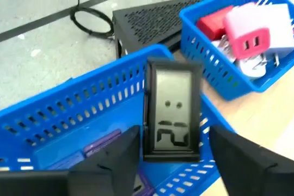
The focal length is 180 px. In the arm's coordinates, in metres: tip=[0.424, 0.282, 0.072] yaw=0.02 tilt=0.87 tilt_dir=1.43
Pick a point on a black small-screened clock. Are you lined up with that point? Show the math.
Black small-screened clock: pixel (170, 117)
Spot straight below the gripper: (174, 130)
Gap right in the image ≈ -0.006 m
Gap up in the image ≈ 0.002 m
Image right, in the arm's axes = (cos(yaw), sin(yaw)) = (cos(0.02), sin(0.02)) = (1.000, 0.020)
Image up, in the arm's axes = (-sin(yaw), cos(yaw)) = (-0.020, 1.000)
Move = gap right * image right + gap up * image up = -0.006 * (1.000, 0.020) + 0.002 * (-0.020, 1.000) = (-0.006, 0.002) m
New position = tip + move = (0.424, 0.282) + (-0.006, 0.002) = (0.418, 0.284) m
Length of the move = sqrt((-0.006)^2 + 0.002^2) = 0.006 m
Lined up (within 0.02 m)? 0.006 < 0.02, so yes
